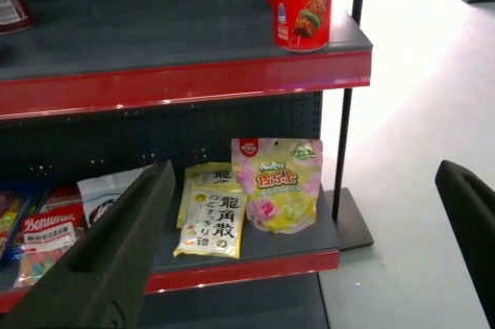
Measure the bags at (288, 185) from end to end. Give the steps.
Physical size ≈ 15.1 cm
Edges: (242, 185), (320, 185)
Apparent size = 320 - 242 = 78 px
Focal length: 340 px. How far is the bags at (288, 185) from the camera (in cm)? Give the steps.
Depth = focal length × physical size / apparent size = 340 × 15.1 / 78 = 65.8 cm
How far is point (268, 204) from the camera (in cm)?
68.1
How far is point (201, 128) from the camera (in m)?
0.795
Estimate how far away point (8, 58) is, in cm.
39.9
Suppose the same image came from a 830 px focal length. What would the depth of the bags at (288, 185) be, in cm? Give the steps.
Depth = focal length × physical size / apparent size = 830 × 15.1 / 78 = 160.7 cm
